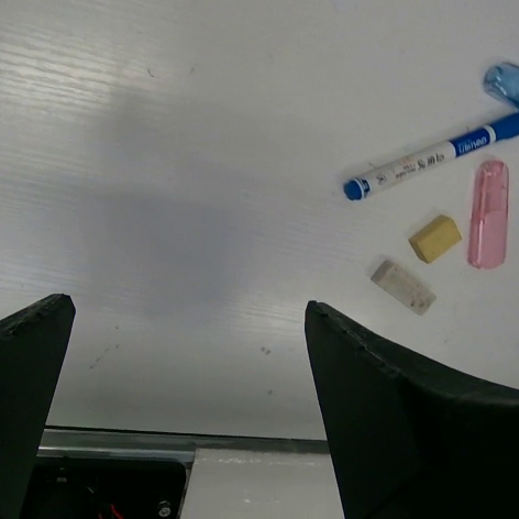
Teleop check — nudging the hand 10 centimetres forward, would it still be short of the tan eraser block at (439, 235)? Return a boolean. true
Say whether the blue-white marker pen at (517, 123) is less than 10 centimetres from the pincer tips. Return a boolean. false
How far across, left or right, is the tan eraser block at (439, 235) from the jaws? right: 18.3 centimetres
